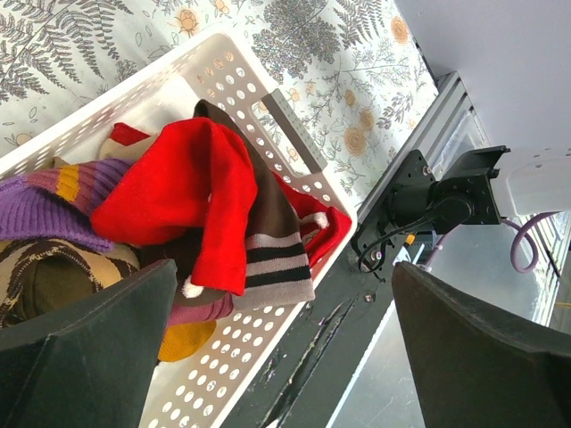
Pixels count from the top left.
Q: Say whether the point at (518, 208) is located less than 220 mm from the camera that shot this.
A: No.
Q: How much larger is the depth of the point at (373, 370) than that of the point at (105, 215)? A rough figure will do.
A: 255 mm.
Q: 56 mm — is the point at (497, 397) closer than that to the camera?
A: No.
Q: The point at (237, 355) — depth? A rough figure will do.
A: 298 mm.
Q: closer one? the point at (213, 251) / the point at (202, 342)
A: The point at (213, 251).
